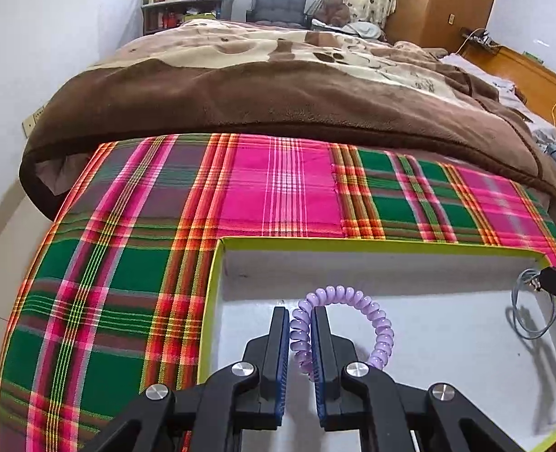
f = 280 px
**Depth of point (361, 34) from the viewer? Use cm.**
Roughly 192.1 centimetres

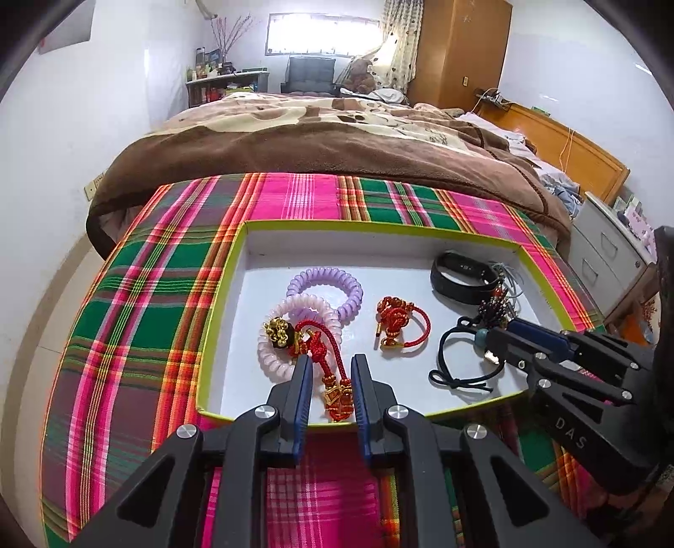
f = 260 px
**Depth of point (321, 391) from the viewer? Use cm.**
Roughly 14.3 centimetres

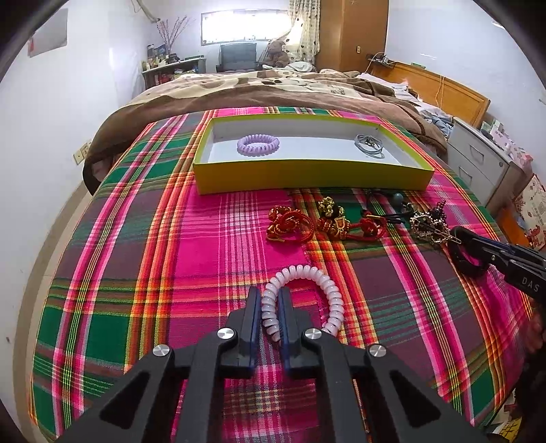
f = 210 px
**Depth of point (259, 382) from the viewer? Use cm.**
Roughly 9.5 centimetres

